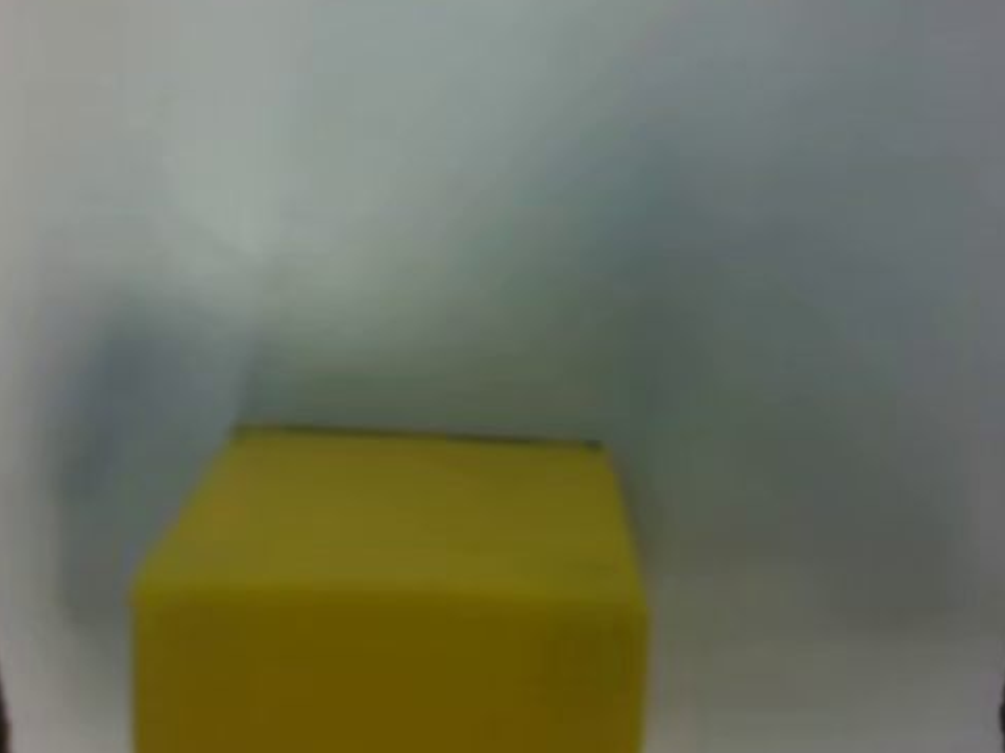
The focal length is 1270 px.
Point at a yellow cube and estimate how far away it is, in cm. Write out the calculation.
Pixel: (388, 608)
Endpoints: (134, 617), (645, 617)
Size in the image = 645 - 134 = 511 px
True size ≈ 3.6 cm
Distance from the camera = focal length · true size / size in the image = 1270 · 3.6 / 511 = 8.9 cm
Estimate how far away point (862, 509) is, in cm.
13.3
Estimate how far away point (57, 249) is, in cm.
13.1
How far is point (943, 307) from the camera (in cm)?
13.0
